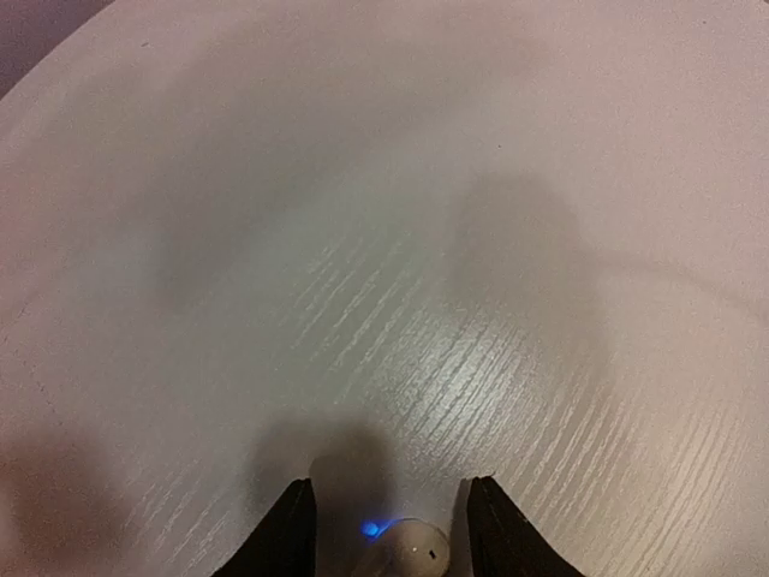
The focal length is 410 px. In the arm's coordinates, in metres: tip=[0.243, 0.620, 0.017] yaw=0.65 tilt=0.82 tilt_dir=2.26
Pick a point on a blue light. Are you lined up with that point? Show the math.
Blue light: at (370, 529)
Spot straight below the gripper: (392, 497)
Error right in the image ≈ -0.006 m
Error up in the image ≈ -0.009 m
Image right, in the arm's axes = (cos(yaw), sin(yaw)) = (cos(0.65), sin(0.65)) = (0.796, 0.605)
Image up, in the arm's axes = (-sin(yaw), cos(yaw)) = (-0.605, 0.796)
Move = error right * image right + error up * image up = -0.006 * (0.796, 0.605) + (-0.009) * (-0.605, 0.796) = (0.001, -0.011) m
New position = tip + move = (0.243, 0.620) + (0.001, -0.011) = (0.244, 0.609) m
Length of the move = sqrt(0.001^2 + (-0.011)^2) = 0.011 m
Lined up (within 0.02 m)? 0.011 < 0.02, so yes
